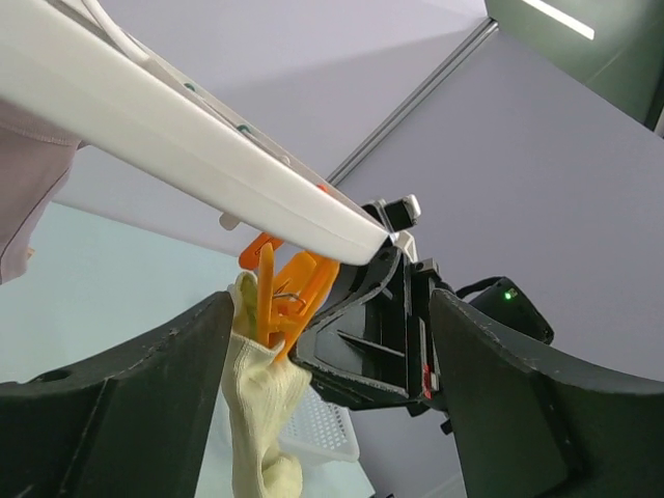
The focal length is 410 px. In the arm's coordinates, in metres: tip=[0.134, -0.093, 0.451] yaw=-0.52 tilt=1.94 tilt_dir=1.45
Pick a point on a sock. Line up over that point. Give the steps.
Sock: pixel (259, 405)
Spot straight below the gripper: below the image
Gap right in the image ≈ 0.020 m
Gap up in the image ≈ 0.019 m
Image right, in the arm's axes = (cos(yaw), sin(yaw)) = (cos(-0.52), sin(-0.52)) = (0.868, -0.497)
Image up, in the arm's axes = (-sin(yaw), cos(yaw)) = (0.497, 0.868)
Move = gap right × image right + gap up × image up = 0.020 × (0.868, -0.497) + 0.019 × (0.497, 0.868) = (0.027, 0.007) m
Target = tip + move = (0.134, -0.093) + (0.027, 0.007) = (0.161, -0.086) m
Length of the move = √(0.027² + 0.007²) = 0.028 m
Lined up to begin with (within 0.02 m)? 0.028 ≥ 0.02, so no
